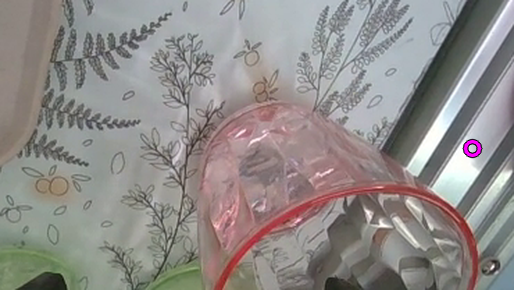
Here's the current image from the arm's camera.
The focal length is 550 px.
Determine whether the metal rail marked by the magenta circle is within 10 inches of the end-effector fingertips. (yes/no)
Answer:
yes
